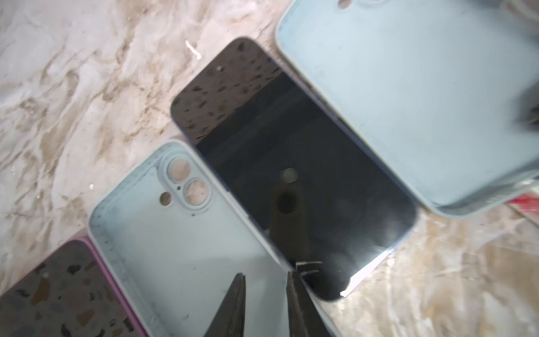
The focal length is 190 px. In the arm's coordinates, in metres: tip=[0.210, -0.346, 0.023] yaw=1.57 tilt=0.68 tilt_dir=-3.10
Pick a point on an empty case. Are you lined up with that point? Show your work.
Empty case: at (180, 248)
Going straight down, the gripper lands at: (265, 278)
Error right in the picture ≈ -0.050 m
Error up in the picture ≈ 0.016 m
Picture right, in the arm's axes = (cos(yaw), sin(yaw)) = (cos(1.57), sin(1.57)) = (0.001, 1.000)
Picture up, in the arm's axes = (-sin(yaw), cos(yaw)) = (-1.000, 0.001)
Move = error right × picture right + error up × picture up = -0.050 × (0.001, 1.000) + 0.016 × (-1.000, 0.001) = (-0.016, -0.050) m
New position = tip + move = (0.210, -0.346) + (-0.016, -0.050) = (0.194, -0.396) m
Length of the move = √((-0.016)² + (-0.050)²) = 0.052 m
Lined up (within 0.02 m)? 0.052 ≥ 0.02, so no
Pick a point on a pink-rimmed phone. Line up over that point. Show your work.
Pink-rimmed phone: at (58, 291)
Going straight down, the gripper lands at: (265, 278)
Error right in the picture ≈ -0.115 m
Error up in the picture ≈ -0.005 m
Picture right, in the arm's axes = (cos(yaw), sin(yaw)) = (cos(1.57), sin(1.57)) = (0.001, 1.000)
Picture up, in the arm's axes = (-sin(yaw), cos(yaw)) = (-1.000, 0.001)
Move = error right × picture right + error up × picture up = -0.115 × (0.001, 1.000) + (-0.005) × (-1.000, 0.001) = (0.005, -0.115) m
New position = tip + move = (0.210, -0.346) + (0.005, -0.115) = (0.215, -0.461) m
Length of the move = √(0.005² + (-0.115)²) = 0.115 m
Lined up already (within 0.02 m)? 0.115 ≥ 0.02, so no
